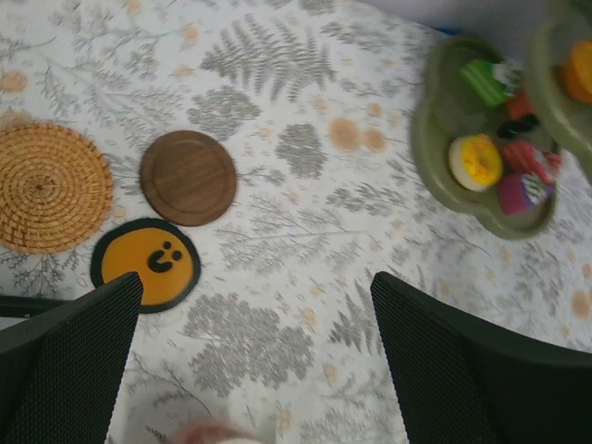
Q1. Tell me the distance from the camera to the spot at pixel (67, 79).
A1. Approximately 12.9 inches.

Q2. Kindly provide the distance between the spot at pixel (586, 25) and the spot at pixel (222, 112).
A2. Approximately 15.3 inches.

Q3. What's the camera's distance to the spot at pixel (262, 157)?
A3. Approximately 15.7 inches.

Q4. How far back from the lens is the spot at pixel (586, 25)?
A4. Approximately 17.2 inches.

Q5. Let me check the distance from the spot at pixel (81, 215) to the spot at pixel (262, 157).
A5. Approximately 7.0 inches.

